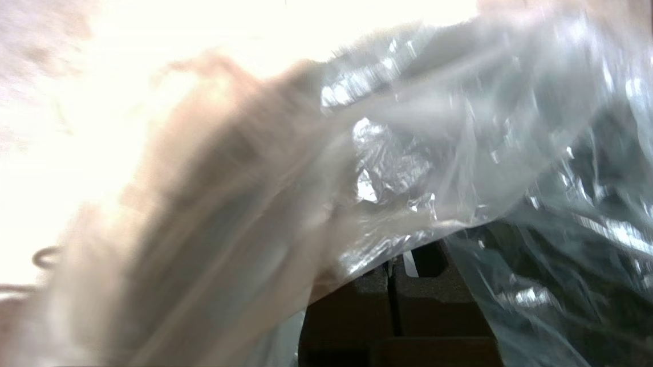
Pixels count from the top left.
what depth is the surface at (1, 58) at
Use centimeters. Tell me briefly.

I'd estimate 35.1cm.

What is the depth value of the surface at (651, 10), in centimeters? Tell me briefly.

The camera is 52.1cm from the surface at (651, 10).

Find the distance between the surface at (100, 180) and the camera. Use centimeters. Tell me briefly.

It's about 36.9cm away.

Could you work out the distance between the surface at (1, 58) and the surface at (651, 10), in centimeters? Tell me briefly.

80.3cm

what depth is the surface at (71, 47) at
Use centimeters. Tell me briefly.

Approximately 36.4cm.

